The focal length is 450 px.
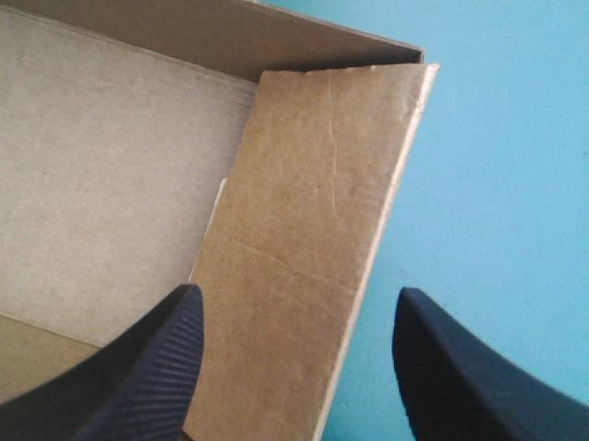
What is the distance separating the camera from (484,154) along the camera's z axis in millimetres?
275

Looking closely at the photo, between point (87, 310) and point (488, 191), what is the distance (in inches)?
9.85

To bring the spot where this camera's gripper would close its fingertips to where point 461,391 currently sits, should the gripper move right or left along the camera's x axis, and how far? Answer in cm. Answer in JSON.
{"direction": "right", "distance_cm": 2.8}

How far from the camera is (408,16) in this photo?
0.912 feet

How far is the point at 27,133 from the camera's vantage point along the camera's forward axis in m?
0.279

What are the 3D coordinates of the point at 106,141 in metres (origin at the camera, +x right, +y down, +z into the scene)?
(-0.114, -0.035, 0.278)

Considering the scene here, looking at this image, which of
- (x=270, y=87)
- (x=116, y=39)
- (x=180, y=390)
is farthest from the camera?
(x=116, y=39)

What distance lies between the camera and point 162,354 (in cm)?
9.0

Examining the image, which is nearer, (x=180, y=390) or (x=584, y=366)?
(x=180, y=390)

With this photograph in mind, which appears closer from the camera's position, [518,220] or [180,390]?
[180,390]

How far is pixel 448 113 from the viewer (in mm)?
276

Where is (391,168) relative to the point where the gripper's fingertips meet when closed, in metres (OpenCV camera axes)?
(0.033, -0.043, 0.038)

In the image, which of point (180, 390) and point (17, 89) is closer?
point (180, 390)

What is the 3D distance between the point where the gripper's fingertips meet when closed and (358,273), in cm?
4.2

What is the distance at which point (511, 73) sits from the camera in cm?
27.6

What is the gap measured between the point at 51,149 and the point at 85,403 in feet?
0.813

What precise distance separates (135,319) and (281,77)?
0.544 feet

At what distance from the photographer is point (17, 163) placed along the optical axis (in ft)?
0.911

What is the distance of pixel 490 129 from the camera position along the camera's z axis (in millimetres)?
276

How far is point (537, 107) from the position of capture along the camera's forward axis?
276 mm

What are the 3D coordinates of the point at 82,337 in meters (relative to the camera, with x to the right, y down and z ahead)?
(-0.126, 0.083, 0.273)

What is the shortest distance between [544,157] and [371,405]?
181mm

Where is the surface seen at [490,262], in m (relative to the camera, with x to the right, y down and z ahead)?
(0.118, 0.038, 0.274)

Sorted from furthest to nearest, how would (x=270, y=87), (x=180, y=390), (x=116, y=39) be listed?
(x=116, y=39) > (x=270, y=87) > (x=180, y=390)

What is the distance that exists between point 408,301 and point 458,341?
0.019 meters

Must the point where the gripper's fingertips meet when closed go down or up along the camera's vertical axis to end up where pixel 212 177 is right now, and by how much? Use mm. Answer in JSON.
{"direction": "up", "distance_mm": 45}
